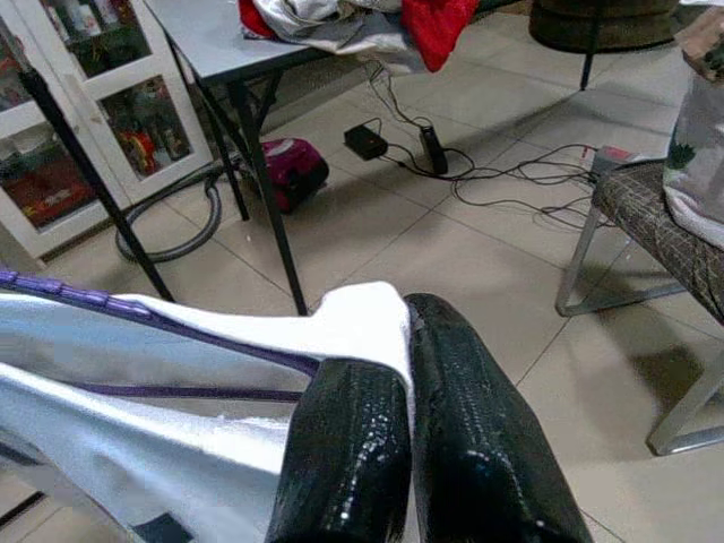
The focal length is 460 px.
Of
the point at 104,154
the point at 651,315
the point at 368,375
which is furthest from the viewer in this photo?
the point at 104,154

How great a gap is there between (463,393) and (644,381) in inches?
40.83

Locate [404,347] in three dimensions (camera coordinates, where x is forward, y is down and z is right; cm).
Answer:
(7.8, 1.4, 0.7)

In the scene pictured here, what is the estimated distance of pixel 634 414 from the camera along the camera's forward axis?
0.87 metres

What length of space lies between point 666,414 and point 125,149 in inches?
62.72

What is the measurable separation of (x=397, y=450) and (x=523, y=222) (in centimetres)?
131.3

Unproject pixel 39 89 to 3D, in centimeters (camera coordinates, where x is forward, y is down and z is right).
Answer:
(68.9, -26.5, -48.3)

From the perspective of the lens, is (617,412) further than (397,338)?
Yes

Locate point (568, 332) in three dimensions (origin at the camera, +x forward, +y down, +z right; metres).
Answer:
(1.022, 0.147, 0.465)

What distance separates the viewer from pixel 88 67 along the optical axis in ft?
4.32

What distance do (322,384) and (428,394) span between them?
1.6 cm

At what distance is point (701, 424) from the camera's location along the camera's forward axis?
2.763 feet

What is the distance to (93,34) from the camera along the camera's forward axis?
50.82 inches

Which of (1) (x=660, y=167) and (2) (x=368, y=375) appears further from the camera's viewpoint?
(1) (x=660, y=167)

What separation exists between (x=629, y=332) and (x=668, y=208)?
0.38 m

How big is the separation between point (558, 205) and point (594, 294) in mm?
334

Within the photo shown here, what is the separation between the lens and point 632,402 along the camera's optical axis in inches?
35.05

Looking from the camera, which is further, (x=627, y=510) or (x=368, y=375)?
(x=627, y=510)

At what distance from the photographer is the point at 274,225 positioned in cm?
90.5

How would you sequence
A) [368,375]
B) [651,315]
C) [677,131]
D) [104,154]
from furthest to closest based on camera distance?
[104,154] > [651,315] > [677,131] > [368,375]

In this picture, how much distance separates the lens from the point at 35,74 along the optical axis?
2.238 feet

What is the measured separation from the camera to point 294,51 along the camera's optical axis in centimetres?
70.4

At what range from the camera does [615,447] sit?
0.84 meters
